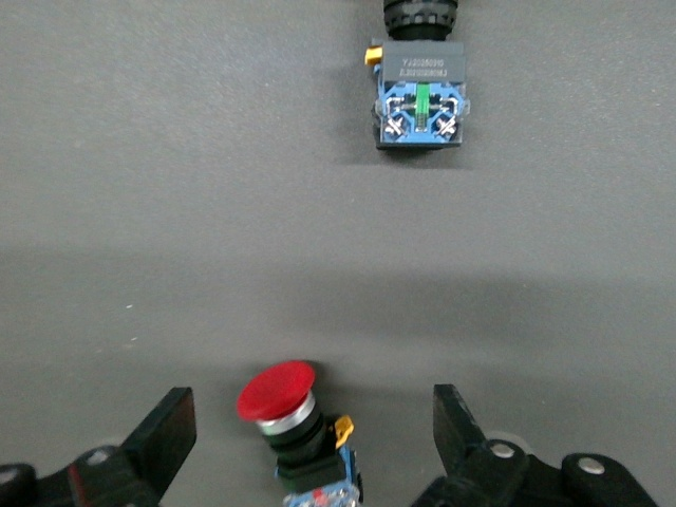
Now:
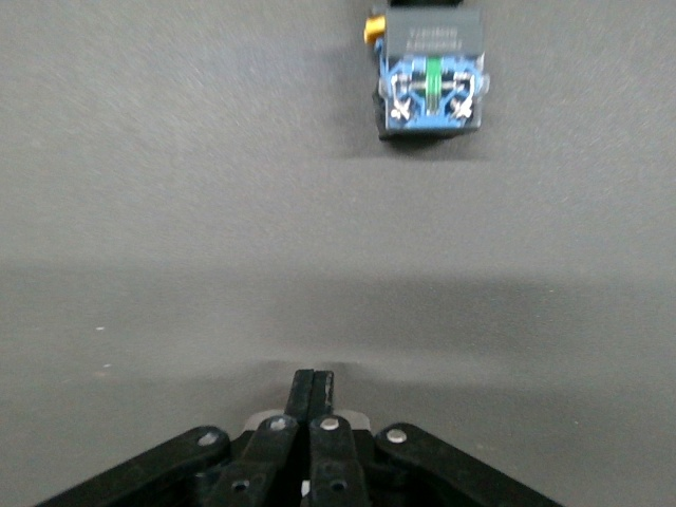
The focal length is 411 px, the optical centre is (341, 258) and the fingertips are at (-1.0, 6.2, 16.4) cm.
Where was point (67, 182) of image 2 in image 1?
[103, 178]
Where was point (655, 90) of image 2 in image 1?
[621, 111]
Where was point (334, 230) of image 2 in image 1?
[334, 227]
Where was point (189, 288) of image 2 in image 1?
[207, 274]
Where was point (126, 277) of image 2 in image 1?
[152, 262]
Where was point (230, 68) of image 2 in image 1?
[247, 82]
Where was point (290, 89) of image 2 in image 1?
[300, 102]
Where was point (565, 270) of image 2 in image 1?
[537, 268]
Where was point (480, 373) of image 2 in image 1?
[459, 356]
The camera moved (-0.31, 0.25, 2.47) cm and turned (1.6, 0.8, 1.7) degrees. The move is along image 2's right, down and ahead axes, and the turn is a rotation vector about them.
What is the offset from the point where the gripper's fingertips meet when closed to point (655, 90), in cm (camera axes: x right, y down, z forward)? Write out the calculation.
Match in image 1: (621, 111)
Lens distortion: small
With the camera's turn undone = (621, 111) rotated by (-1.6, -0.8, -1.7) degrees = (606, 117)
Shift in x = 606 - 655 = -49 px
Pixels from centre = 606 - 341 = 265 px
Depth = (focal length × move right - pixels from centre × move ahead) / shift = (411 × (-0.31) - 265 × 2.47) / (-49) = (-127.41 - 654.55) / (-49) = -781.96 / (-49) = 16.0 cm
Right of the camera ≈ 12.4 cm
Down from the camera ≈ -6.6 cm
Offset = (right, down, depth) - fingertips = (12.4, -6.6, 16.0) - (-1.0, 6.2, 16.4) = (13.4, -12.8, -0.4) cm
Between the fingers? no
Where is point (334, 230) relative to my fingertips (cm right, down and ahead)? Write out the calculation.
Match in image 1: (334, 227)
Lens distortion: small
With the camera's turn undone = (334, 227) rotated by (-1.6, -0.8, -1.7) degrees = (328, 239)
Shift in y = 239 - 230 = 9 px, too small to triangulate
Depth by eye ≈ 17.2 cm
Right of the camera = (x - centre x) × depth / focal length = (334 - 341) × 17.2 / 411 = -0.3 cm
Down from the camera = (y - centre y) × depth / focal length = (230 - 258) × 17.2 / 411 = -1.2 cm
Offset = (right, down, depth) - fingertips = (-0.3, -1.2, 17.2) - (-1.0, 6.2, 16.4) = (0.7, -7.4, 0.8) cm
Between the fingers? no
